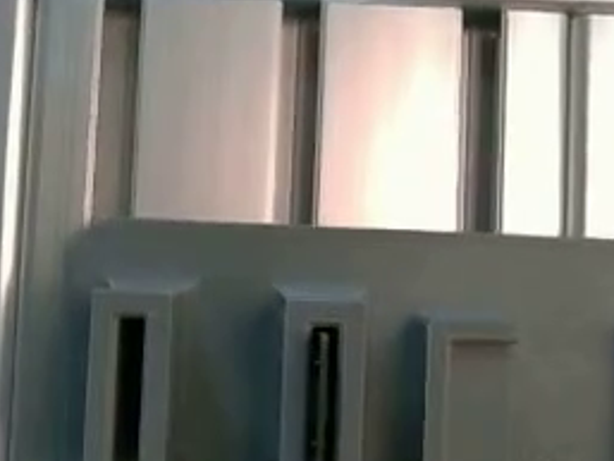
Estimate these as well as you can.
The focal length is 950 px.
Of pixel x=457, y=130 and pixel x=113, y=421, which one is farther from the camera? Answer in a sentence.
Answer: Depth comparison of pixel x=113, y=421 and pixel x=457, y=130: the farther is pixel x=457, y=130.
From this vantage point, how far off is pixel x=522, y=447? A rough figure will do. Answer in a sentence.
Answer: Pixel x=522, y=447 sits 20 centimetres from the camera.
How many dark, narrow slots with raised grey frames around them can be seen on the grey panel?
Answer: There are two dark slots with raised frames.
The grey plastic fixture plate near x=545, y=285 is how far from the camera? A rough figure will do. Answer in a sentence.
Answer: The grey plastic fixture plate near x=545, y=285 lies at roughly 20 centimetres from the camera.
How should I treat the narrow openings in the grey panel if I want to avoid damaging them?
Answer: Don't force anything into them, and line up whatever you insert straight with the opening.
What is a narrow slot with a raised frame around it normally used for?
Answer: It is normally used to receive and guide a matching part, such as a plug or tab, that is pushed into it.
